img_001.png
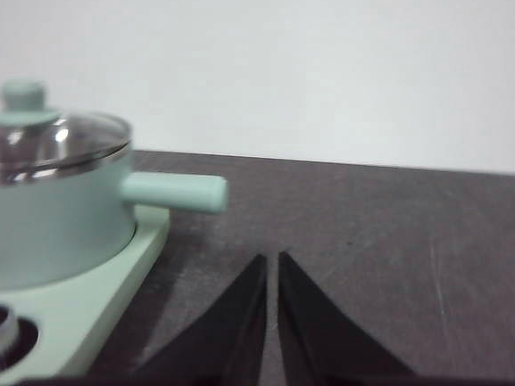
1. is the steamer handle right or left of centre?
left
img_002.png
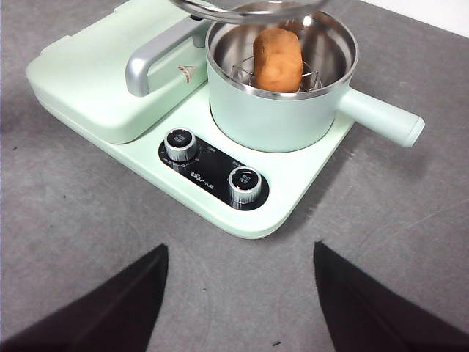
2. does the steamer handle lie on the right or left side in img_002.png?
right
